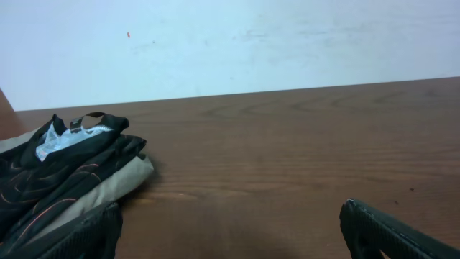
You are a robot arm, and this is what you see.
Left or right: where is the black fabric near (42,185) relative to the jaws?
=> left
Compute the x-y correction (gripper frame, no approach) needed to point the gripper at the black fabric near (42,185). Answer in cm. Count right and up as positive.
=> (-18.8, -7.9)
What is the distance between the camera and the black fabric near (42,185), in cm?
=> 22.9
